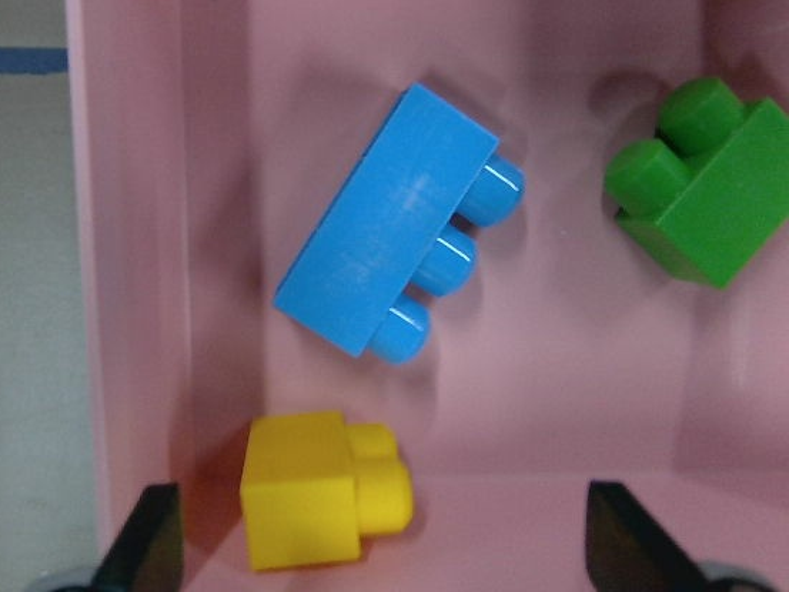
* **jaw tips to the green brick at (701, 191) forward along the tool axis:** 10.1 centimetres
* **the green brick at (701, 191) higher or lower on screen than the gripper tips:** Higher
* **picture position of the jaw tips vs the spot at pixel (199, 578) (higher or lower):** Higher
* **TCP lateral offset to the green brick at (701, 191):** Right: 12.8 centimetres
